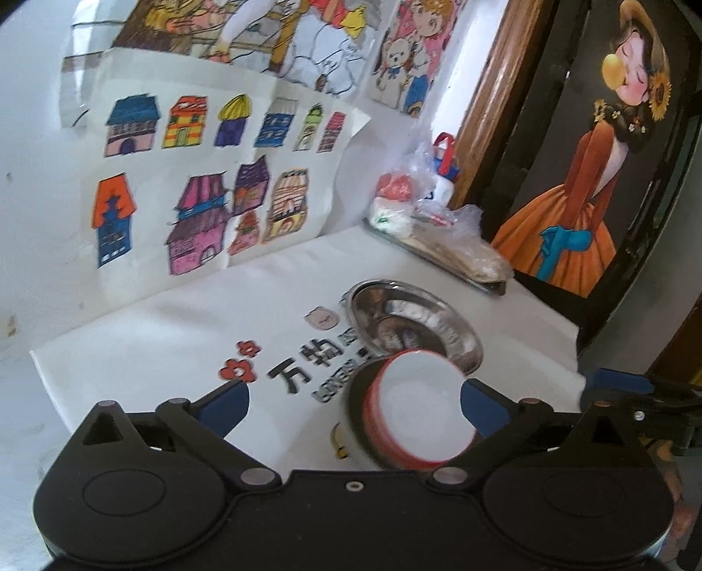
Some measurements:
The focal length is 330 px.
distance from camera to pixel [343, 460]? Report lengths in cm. About 24.1 centimetres from the camera.
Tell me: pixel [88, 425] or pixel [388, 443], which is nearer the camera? pixel [88, 425]
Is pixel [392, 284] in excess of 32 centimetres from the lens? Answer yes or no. yes
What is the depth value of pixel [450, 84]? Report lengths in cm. It's roughly 63.9 centimetres from the lens.
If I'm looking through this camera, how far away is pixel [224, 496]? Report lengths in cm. Estimated at 5.1 centimetres.
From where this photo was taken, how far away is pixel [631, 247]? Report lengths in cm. Maybe 104.3 centimetres.
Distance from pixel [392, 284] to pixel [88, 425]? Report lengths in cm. It comes to 39.2 centimetres.
